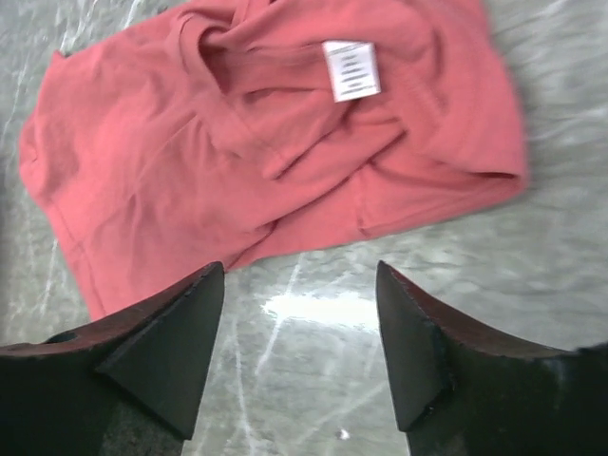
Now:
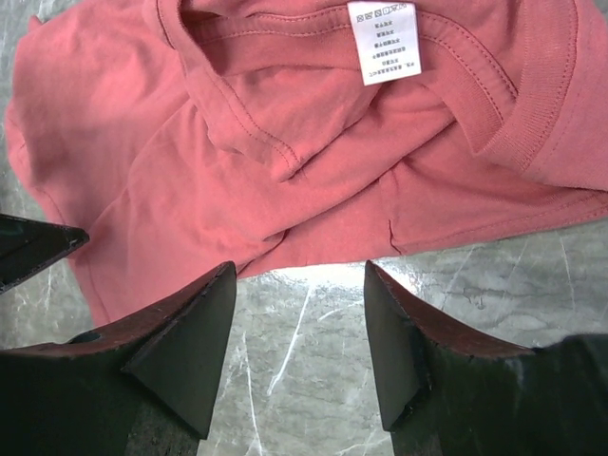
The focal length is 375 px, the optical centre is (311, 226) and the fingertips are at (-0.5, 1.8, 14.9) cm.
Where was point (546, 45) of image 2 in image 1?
[463, 73]
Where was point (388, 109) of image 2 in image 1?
[355, 122]
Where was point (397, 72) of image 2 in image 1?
[361, 92]
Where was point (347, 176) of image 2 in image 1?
[324, 174]
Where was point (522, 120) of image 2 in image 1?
[451, 126]
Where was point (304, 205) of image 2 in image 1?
[289, 200]
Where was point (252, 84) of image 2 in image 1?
[249, 103]
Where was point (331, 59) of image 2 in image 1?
[311, 83]
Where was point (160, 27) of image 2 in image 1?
[180, 57]
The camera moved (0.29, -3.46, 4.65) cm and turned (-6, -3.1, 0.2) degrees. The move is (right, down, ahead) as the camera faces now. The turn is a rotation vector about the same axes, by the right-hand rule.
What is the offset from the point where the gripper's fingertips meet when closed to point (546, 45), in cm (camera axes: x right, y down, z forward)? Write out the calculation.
In image 1: (463, 73)
Lens distortion: small
Without the rotation = (463, 73) rotated by (6, 3.1, -0.2) degrees = (495, 20)
Shift in x = 495 - 546 = -51 px
Pixels from centre = 495 - 311 = 184 px
Depth = (focal length × move right - pixels from centre × move ahead) / shift = (375 × 0.29 - 184 × 4.65) / (-51) = (108.75 - 855.6) / (-51) = -746.85 / (-51) = 14.6 cm
Right of the camera ≈ 9.3 cm
Down from the camera ≈ -7.2 cm
Offset = (right, down, depth) - fingertips = (9.3, -7.2, 14.6) - (-0.5, 1.8, 14.9) = (9.8, -9.0, -0.3) cm
Would the fingertips close on that exact spot? no
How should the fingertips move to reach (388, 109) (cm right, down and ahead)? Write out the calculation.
In image 1: (355, 122)
Lens distortion: small
Without the rotation = (355, 122) rotated by (6, 3.1, -0.2) degrees = (377, 77)
Shift in y = 77 - 109 = -32 px
Pixels from centre = 77 - 226 = -149 px
Depth = (focal length × move down - pixels from centre × move ahead) / shift = (375 × (-3.46) - (-149) × 4.65) / (-32) = (-1297.5 - (-692.85)) / (-32) = -604.65 / (-32) = 18.9 cm
Right of the camera = (x - centre x) × depth / focal length = (388 - 311) × 18.9 / 375 = 3.9 cm
Down from the camera = (y - centre y) × depth / focal length = (109 - 226) × 18.9 / 375 = -5.9 cm
Offset = (right, down, depth) - fingertips = (3.9, -5.9, 18.9) - (-0.5, 1.8, 14.9) = (4.4, -7.7, 4.0) cm
Would the fingertips close on that exact spot? no
